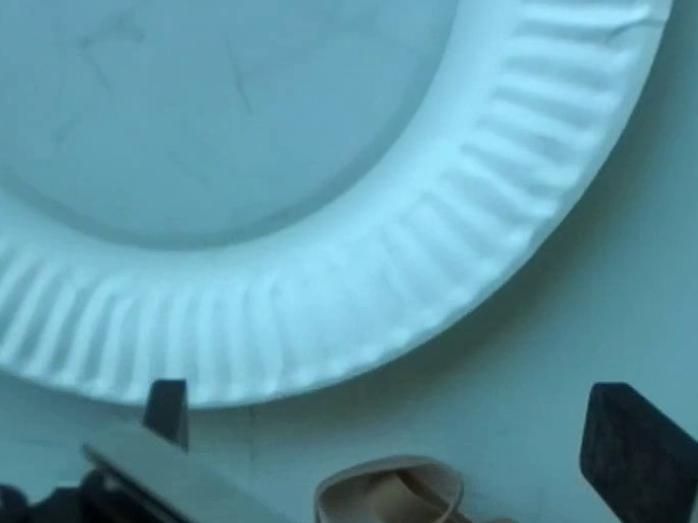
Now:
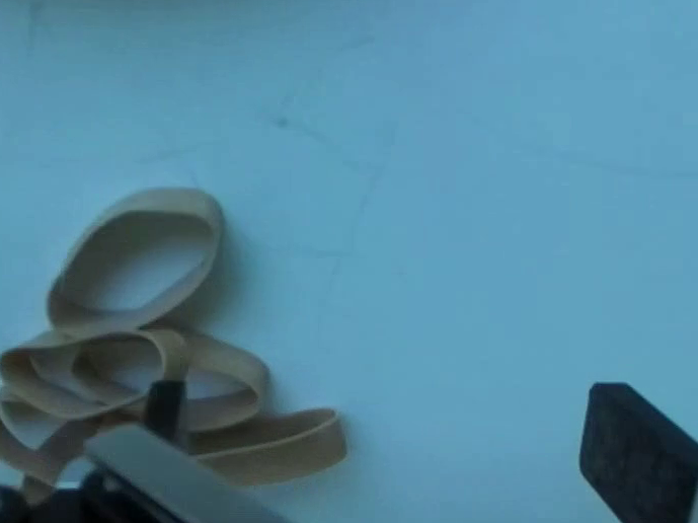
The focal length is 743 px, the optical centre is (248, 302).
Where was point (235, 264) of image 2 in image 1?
out of view
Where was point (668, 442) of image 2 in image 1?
on the gripper
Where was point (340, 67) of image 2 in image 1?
[493, 454]
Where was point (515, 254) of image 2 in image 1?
out of view
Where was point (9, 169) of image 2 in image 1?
out of view
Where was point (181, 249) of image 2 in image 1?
out of view
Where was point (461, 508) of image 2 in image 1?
out of view
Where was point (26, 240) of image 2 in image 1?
out of view
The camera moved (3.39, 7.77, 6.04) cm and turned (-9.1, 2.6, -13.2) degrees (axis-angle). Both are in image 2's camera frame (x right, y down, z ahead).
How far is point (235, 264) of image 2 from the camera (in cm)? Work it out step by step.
Match in image 1: out of view, so can't triangulate
Depth ~ 19.5 cm
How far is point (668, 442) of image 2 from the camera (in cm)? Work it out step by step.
Match in image 1: it moves with the camera, so can't triangulate
Depth ~ 13.3 cm
